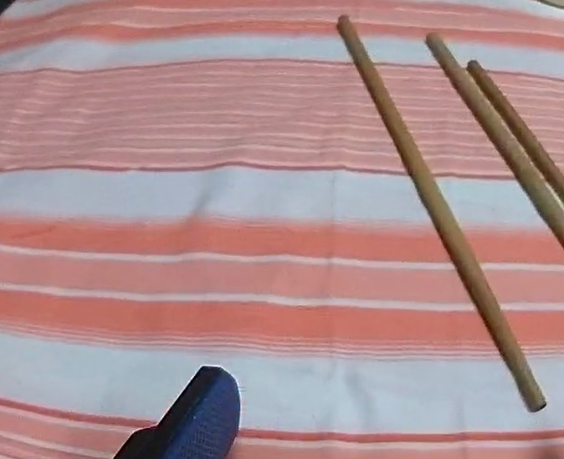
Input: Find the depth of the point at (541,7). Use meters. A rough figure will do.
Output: 0.31 m.
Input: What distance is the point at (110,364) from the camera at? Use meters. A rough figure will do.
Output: 0.17 m.
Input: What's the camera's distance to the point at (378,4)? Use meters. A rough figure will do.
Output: 0.31 m.
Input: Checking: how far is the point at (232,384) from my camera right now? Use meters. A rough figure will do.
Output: 0.12 m.
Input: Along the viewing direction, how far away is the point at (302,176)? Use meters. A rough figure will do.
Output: 0.22 m.
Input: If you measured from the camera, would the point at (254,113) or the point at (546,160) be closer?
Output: The point at (546,160).
